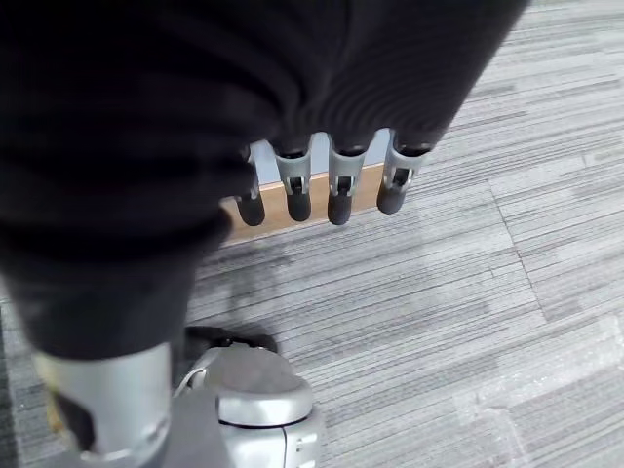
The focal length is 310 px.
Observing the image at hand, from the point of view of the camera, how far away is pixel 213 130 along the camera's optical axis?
0.05 metres

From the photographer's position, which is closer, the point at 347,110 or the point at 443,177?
the point at 347,110

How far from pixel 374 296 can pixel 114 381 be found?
487 millimetres

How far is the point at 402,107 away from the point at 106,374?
111mm

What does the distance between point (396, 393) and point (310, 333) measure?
0.17m

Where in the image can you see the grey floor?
(468, 322)

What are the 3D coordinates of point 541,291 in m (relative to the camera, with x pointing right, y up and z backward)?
(0.439, -0.076, -0.552)

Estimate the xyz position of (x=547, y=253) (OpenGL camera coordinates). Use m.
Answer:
(0.460, -0.009, -0.564)

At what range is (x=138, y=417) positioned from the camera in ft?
0.45

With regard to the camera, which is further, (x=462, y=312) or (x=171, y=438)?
(x=462, y=312)

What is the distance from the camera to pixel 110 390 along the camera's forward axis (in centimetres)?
9.8

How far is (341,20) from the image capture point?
0.160 feet

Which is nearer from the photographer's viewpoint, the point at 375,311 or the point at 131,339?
the point at 131,339

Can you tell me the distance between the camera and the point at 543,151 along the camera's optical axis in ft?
1.96

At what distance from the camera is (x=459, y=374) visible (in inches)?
20.55

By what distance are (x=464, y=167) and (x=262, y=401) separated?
55.7cm

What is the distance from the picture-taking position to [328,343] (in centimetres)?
52.2

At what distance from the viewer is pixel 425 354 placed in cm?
52.7
